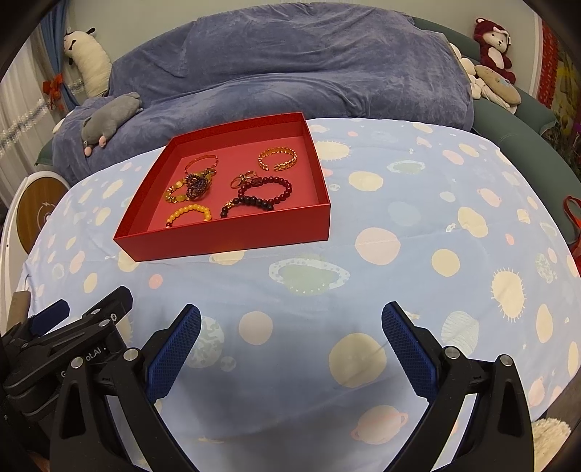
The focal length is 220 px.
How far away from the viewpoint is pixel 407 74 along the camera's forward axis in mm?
738

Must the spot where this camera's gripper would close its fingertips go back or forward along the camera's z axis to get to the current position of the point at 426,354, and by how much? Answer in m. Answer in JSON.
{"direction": "back", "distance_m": 0.066}

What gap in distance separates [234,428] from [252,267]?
0.497ft

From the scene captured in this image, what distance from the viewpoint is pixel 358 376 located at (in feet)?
0.486

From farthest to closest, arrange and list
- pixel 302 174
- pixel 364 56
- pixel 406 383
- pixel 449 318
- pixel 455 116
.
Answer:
1. pixel 364 56
2. pixel 455 116
3. pixel 302 174
4. pixel 449 318
5. pixel 406 383

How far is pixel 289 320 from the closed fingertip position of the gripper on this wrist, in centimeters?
6.2

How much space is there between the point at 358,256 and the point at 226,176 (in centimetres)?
22.3

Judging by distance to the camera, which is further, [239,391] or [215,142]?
[215,142]

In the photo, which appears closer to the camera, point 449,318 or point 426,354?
point 426,354

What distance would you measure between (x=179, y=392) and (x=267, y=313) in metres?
0.112

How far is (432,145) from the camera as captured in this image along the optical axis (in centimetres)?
34.2

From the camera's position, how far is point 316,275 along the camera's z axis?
207mm

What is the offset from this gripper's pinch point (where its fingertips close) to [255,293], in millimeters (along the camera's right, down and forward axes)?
(-35, 9, 73)

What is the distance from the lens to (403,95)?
2.309 feet

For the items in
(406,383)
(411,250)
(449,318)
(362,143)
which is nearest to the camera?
(406,383)

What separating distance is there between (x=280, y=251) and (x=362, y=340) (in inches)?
4.57

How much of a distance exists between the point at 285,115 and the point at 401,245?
0.280 meters

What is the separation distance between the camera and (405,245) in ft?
0.709

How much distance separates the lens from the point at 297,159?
0.324 meters

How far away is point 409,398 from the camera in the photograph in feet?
0.421

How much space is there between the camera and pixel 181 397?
144 mm

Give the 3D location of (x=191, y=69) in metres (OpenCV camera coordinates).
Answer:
(-0.569, -1.001, 0.898)

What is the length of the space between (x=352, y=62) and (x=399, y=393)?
4.247ft

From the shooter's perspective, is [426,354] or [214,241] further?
[214,241]

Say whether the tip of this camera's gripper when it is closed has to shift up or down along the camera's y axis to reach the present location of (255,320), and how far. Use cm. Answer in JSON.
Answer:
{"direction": "down", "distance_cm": 3.0}

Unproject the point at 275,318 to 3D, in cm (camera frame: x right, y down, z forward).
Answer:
(-1.4, 6.3, 18.6)

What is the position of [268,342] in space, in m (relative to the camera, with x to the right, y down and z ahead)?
(-0.019, 0.081, 0.173)
